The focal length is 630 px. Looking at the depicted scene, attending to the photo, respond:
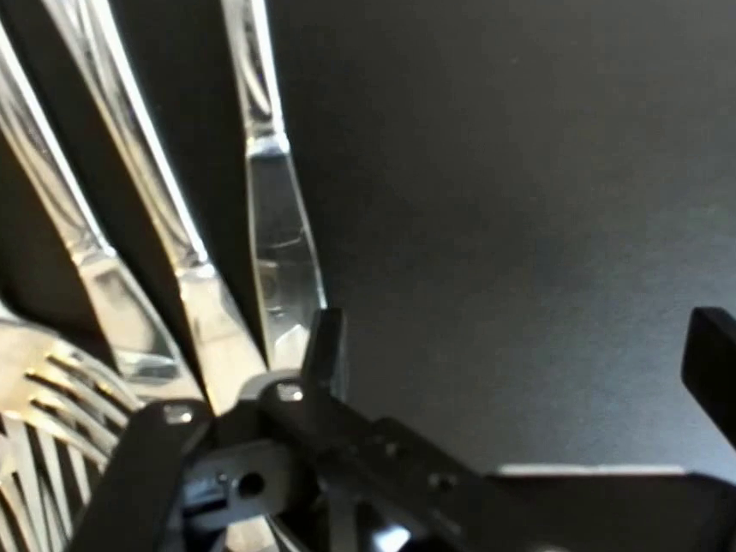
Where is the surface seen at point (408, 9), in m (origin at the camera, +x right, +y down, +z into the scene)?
(0.011, -0.071, 0.167)

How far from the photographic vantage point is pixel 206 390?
193 millimetres

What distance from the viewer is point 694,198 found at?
0.635 ft

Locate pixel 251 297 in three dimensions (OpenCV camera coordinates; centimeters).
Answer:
(-3.4, 0.6, 18.4)

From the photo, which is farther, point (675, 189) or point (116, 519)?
point (675, 189)

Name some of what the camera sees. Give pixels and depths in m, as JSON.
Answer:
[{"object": "silver knife", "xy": [286, 248], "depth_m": 0.181}, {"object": "fork", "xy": [5, 358], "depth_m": 0.176}]

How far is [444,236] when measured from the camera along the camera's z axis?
0.612 feet

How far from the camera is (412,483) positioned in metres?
0.085

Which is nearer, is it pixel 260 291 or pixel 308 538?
pixel 308 538

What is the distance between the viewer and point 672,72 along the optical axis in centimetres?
18.1

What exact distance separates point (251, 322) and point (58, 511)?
0.270 ft

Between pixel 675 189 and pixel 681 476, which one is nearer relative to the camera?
pixel 681 476

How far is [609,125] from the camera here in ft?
0.601

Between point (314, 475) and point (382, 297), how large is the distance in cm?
9.1

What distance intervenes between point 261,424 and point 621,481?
2.38 inches

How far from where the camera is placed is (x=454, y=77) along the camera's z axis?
0.569 feet

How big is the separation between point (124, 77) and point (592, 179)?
134 millimetres

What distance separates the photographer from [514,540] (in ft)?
0.233
